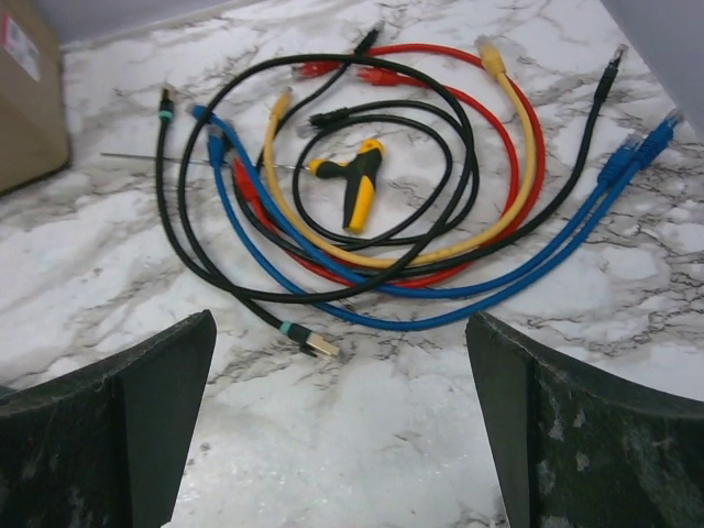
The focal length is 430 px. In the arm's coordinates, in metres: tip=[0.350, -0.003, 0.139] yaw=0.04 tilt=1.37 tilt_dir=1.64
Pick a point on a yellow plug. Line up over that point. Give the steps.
Yellow plug: pixel (492, 61)
Going straight down, the gripper lands at: (377, 398)
Offset right in the image ≈ 0.103 m
Offset up in the image ≈ 0.257 m
Image right, in the arm's axes = (cos(yaw), sin(yaw)) = (cos(0.04), sin(0.04)) = (0.999, 0.040)
Image up, in the arm's axes = (-sin(yaw), cos(yaw)) = (-0.040, 0.999)
Move = offset right × image right + offset up × image up = 0.103 × (0.999, 0.040) + 0.257 × (-0.040, 0.999) = (0.093, 0.261) m
Goal = tip + move = (0.350, -0.003) + (0.093, 0.261) = (0.443, 0.258) m
Distance to move = √(0.093² + 0.261²) = 0.277 m
Lined up before moving (within 0.02 m)? 0.277 ≥ 0.02, so no
